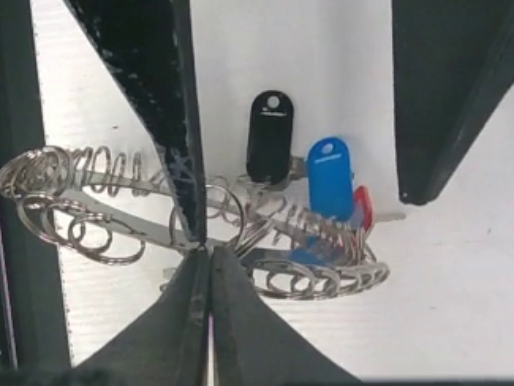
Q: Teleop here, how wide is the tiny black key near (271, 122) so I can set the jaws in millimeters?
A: 22 mm, roughly.
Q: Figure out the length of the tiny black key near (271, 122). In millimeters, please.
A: 47 mm, roughly.
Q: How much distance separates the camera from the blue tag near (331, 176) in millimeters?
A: Around 309 mm.
